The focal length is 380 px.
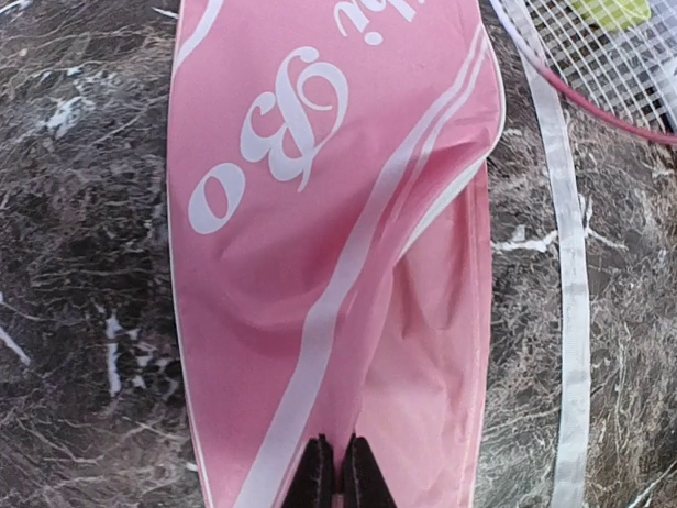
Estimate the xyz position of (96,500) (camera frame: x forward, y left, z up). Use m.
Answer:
(0.136, 0.123, -0.127)

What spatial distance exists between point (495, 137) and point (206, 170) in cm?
16.2

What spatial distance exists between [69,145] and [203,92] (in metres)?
0.085

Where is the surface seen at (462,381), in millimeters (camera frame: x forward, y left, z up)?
(169, -60, -61)

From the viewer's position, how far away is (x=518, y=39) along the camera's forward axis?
0.237 meters

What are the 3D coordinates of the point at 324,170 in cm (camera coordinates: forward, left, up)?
(17.4, 0.6, 3.9)

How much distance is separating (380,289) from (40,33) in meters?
0.291

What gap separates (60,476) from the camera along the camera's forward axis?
0.135m

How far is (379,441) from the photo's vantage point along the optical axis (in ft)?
0.514

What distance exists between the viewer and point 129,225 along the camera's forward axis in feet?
0.550

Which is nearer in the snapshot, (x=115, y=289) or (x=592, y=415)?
(x=115, y=289)

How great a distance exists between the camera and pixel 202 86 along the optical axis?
0.176 meters

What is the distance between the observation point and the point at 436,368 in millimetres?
166

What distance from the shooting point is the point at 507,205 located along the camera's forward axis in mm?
204

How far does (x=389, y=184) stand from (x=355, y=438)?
12.0cm

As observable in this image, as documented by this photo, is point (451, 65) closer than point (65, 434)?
No

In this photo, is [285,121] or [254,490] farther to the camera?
[285,121]

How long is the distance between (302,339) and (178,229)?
0.078 meters

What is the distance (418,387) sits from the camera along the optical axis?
16.2 centimetres

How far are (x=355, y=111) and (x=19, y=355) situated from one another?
222 mm

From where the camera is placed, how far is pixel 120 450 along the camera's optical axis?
14.5 cm
